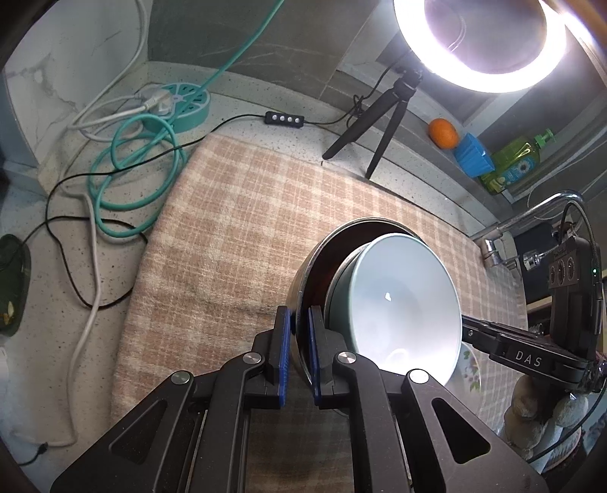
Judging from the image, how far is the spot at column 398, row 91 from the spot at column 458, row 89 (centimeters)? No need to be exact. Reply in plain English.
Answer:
The direct distance between the spot at column 398, row 91 and the spot at column 458, row 89 works out to 33 centimeters.
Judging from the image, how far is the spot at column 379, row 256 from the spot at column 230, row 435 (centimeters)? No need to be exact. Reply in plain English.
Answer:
The direct distance between the spot at column 379, row 256 and the spot at column 230, row 435 works out to 13 centimeters.
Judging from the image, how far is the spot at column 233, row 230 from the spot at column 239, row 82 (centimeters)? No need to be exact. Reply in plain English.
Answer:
The direct distance between the spot at column 233, row 230 and the spot at column 239, row 82 works out to 30 centimeters.
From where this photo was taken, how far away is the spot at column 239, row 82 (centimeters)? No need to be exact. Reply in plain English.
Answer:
From the lens, the spot at column 239, row 82 is about 33 centimeters away.
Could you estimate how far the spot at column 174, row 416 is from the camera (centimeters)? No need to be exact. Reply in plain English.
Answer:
The distance between the lens and the spot at column 174, row 416 is 5 centimeters.
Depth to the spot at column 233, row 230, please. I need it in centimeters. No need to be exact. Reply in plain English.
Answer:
Looking through the camera, the spot at column 233, row 230 is about 23 centimeters away.
